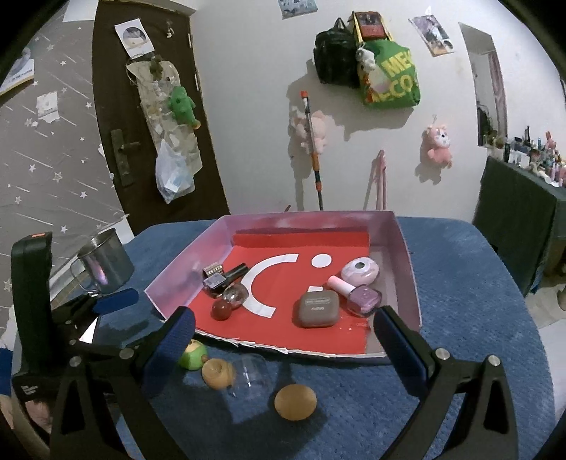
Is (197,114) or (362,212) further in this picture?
(197,114)

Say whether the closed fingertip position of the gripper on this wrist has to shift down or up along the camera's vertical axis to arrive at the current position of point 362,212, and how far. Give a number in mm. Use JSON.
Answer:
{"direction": "up", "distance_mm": 91}

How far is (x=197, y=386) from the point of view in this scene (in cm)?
19.2

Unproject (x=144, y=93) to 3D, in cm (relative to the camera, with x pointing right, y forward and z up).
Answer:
(-66.6, 68.4, 73.0)

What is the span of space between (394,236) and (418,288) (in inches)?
3.31

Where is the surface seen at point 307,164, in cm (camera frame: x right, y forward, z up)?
(14.7, 125.4, 49.7)

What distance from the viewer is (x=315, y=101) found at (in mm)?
1023

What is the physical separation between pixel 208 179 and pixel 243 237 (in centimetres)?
107.1

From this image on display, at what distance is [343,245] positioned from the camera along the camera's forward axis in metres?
0.36

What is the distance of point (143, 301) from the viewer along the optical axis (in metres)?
0.33

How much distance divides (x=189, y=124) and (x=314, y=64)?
77.6cm

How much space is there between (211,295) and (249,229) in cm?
14.9

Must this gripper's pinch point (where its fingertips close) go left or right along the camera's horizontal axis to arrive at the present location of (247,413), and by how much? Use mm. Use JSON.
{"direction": "left", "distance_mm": 37}

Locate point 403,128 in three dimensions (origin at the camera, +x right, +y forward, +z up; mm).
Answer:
(682, 960, 667)

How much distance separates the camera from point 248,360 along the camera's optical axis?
0.21 metres

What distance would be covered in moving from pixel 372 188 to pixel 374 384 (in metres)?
1.25

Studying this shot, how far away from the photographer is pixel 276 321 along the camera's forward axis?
261 millimetres

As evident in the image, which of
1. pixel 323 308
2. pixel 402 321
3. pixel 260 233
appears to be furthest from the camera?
pixel 260 233

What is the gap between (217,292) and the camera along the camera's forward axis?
315 mm

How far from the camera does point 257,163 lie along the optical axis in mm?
1333

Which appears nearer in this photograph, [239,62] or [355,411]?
[355,411]

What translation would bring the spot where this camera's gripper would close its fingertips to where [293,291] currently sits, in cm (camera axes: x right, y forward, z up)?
(1.3, 17.5, -2.8)

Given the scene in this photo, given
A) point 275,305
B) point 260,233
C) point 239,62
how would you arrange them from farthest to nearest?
1. point 239,62
2. point 260,233
3. point 275,305

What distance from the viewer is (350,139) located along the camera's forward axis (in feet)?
3.60

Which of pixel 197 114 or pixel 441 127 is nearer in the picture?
pixel 441 127

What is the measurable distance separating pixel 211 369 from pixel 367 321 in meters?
0.18

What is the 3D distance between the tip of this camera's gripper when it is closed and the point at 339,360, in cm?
11.1
